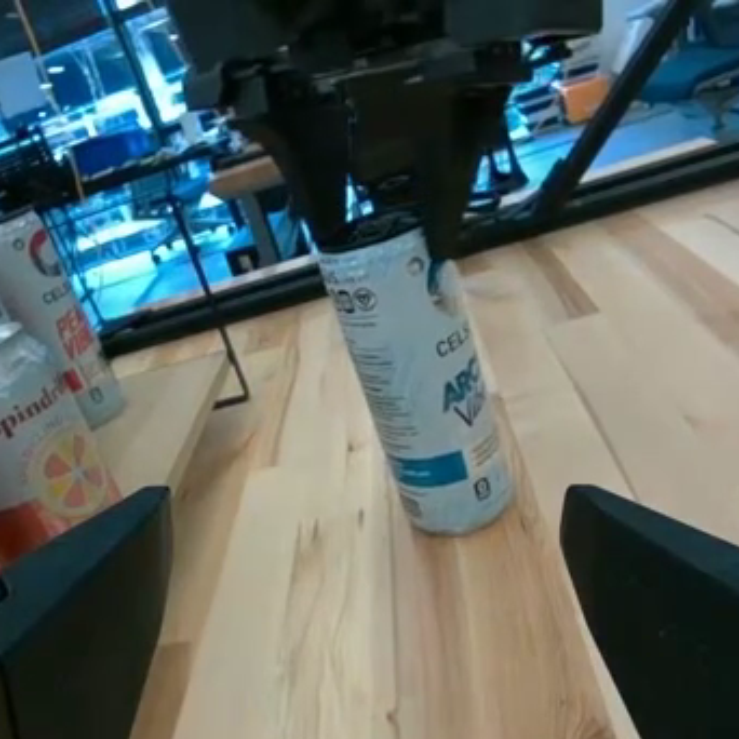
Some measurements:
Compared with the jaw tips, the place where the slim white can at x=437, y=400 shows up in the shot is higher.
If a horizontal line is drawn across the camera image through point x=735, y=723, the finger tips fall above it.
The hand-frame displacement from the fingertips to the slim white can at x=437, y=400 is 4.9 cm right, 5.3 cm down and 19.6 cm forward.
